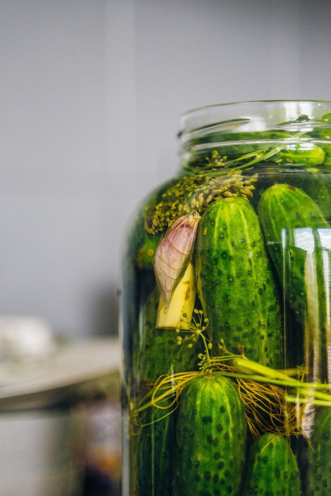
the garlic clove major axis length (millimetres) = 47
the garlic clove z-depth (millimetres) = 331
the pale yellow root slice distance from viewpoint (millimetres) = 329
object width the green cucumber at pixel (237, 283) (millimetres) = 34
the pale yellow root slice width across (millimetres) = 17
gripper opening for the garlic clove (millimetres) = 17
